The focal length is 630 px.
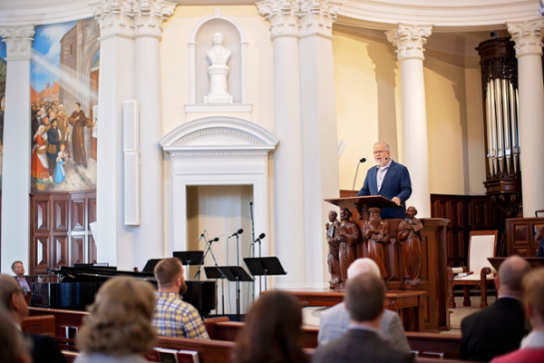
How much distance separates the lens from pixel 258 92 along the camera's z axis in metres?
10.9

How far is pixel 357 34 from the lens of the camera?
12.6 meters

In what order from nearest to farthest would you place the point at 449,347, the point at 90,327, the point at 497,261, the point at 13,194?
the point at 90,327
the point at 449,347
the point at 497,261
the point at 13,194

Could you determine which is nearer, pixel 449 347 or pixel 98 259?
pixel 449 347

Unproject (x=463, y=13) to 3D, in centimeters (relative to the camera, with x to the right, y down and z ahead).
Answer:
(364, -320, 1203)

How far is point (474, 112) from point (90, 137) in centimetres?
829

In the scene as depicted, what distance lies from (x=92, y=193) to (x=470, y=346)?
9558mm

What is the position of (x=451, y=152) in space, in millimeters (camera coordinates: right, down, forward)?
(3903, -623, 13797)

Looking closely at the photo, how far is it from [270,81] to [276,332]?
8.86 metres

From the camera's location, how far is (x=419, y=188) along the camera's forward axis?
11.7 metres

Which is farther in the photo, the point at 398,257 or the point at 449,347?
the point at 398,257

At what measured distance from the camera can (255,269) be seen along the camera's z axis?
328 inches

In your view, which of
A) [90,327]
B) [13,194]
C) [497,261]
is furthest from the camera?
[13,194]

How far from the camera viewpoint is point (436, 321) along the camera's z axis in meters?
6.79

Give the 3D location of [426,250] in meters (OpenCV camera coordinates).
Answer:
(1.71, 0.77, 7.00)

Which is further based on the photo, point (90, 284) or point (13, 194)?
point (13, 194)

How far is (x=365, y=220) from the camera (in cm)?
666

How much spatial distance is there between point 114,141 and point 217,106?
71.5 inches

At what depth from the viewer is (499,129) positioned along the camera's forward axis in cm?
1257

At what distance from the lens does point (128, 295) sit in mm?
2482

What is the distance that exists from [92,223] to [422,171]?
19.9ft

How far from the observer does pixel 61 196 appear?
11930mm

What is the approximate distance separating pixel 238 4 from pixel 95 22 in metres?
2.68
